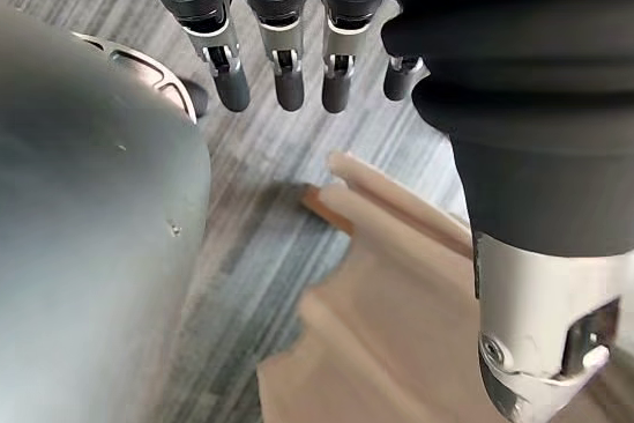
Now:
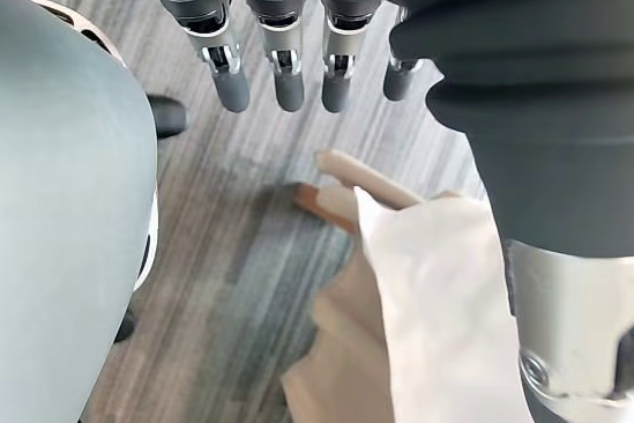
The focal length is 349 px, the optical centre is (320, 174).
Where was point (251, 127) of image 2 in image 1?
[269, 122]
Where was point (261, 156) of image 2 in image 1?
[274, 151]
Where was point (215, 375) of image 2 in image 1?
[196, 362]
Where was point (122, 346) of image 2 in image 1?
hidden
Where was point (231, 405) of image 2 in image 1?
[207, 396]
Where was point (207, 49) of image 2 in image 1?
on the gripper
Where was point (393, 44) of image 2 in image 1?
on the gripper
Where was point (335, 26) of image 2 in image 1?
on the gripper
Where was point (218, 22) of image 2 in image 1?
on the gripper
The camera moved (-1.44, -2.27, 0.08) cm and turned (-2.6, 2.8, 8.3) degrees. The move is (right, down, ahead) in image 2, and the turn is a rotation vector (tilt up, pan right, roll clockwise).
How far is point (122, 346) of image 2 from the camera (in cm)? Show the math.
Same point in image 1: hidden, so can't triangulate
Estimated depth ≈ 59.4 cm
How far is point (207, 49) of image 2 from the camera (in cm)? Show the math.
Same point in image 1: it moves with the camera, so can't triangulate
Estimated depth ≈ 14.0 cm
